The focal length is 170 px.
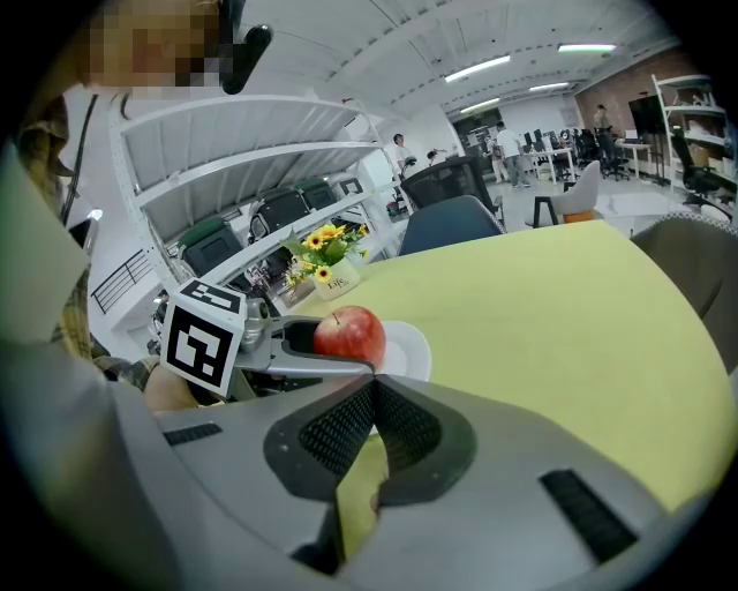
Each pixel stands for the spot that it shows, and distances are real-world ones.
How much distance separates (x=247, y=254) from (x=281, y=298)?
34.9cm

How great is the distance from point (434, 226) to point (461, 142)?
6.235 meters

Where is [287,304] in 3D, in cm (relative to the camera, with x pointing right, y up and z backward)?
(-48.4, -7.3, -93.6)

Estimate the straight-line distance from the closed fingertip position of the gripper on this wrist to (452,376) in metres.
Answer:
0.102

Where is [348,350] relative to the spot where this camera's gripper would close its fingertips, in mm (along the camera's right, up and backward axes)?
(-16, -3, -55)

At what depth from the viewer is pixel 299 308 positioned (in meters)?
0.525

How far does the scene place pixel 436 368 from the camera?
6.62 inches

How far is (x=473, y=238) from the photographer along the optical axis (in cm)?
55.1

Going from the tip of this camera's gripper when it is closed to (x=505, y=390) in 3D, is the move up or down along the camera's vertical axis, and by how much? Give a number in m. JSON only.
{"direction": "down", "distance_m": 0.032}

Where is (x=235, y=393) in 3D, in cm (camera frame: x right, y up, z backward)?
(-11.9, -8.8, -11.6)

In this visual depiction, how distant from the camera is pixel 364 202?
2068 mm

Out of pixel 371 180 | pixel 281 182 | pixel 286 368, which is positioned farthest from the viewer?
pixel 371 180

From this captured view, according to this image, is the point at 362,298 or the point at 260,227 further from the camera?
the point at 260,227

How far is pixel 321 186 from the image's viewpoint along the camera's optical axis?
1089 mm

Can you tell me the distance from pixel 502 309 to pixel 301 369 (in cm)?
22.7

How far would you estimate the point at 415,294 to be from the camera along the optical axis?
0.300m

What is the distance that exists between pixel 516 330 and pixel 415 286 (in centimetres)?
18.9

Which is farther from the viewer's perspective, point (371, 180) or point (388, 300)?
point (371, 180)

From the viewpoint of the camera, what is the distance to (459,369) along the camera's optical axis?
0.155m

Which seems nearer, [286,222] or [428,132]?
[286,222]

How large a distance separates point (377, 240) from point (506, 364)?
1511 millimetres

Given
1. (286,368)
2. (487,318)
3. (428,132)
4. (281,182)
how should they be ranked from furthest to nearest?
(428,132)
(281,182)
(487,318)
(286,368)

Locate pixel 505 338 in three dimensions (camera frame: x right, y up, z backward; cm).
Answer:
(14.0, -5.0, -15.4)

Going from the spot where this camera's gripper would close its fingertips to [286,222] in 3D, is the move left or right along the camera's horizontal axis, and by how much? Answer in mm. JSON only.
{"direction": "left", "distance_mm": 458}

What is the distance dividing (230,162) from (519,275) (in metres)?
1.089

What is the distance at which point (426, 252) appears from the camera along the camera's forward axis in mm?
434

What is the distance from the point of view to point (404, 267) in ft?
1.372
